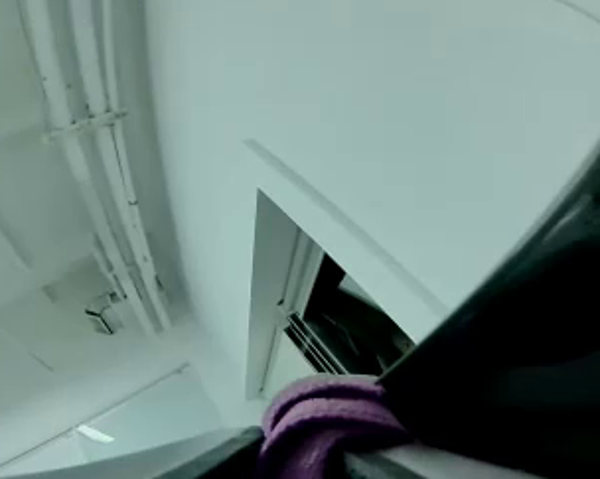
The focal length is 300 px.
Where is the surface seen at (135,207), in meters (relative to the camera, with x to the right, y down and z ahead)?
(-1.029, -0.218, 1.733)

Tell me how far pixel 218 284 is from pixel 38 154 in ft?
5.228

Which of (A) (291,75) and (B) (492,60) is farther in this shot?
(A) (291,75)

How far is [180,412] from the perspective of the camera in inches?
88.59

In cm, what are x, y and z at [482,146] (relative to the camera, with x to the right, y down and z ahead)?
(25.2, -13.3, 37.8)

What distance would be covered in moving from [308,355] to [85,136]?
65.13 inches

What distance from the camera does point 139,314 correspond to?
245.5 centimetres

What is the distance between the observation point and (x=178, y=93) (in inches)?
44.20

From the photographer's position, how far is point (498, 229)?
397 millimetres

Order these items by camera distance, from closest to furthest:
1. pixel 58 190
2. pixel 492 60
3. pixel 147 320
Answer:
1. pixel 492 60
2. pixel 58 190
3. pixel 147 320

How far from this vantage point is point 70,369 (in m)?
2.215

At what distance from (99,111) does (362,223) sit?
1430 millimetres

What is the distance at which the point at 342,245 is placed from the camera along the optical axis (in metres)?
0.655

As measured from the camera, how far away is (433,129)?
427mm

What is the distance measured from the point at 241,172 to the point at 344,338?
889 mm

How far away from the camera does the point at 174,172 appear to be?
5.038 ft

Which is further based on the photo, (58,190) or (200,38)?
(58,190)

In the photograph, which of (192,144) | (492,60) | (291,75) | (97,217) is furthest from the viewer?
(97,217)

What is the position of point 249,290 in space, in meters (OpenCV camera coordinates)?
(-0.212, 0.215, 1.229)

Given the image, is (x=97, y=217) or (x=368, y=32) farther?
(x=97, y=217)

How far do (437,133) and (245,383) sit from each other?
219.8 cm

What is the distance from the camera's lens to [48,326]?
2367mm

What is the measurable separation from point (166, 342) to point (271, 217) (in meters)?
2.349
